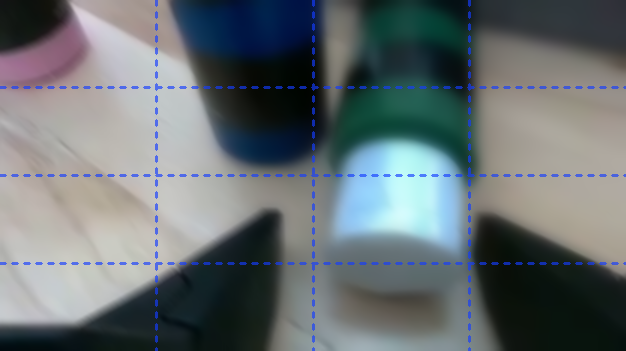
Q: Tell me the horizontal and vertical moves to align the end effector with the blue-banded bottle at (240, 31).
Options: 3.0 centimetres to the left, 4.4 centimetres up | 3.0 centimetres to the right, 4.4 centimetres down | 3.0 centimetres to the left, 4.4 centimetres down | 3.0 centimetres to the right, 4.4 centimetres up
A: 3.0 centimetres to the left, 4.4 centimetres up
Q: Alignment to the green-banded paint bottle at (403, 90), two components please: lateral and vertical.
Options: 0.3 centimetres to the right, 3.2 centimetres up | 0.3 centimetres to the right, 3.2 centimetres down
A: 0.3 centimetres to the right, 3.2 centimetres up
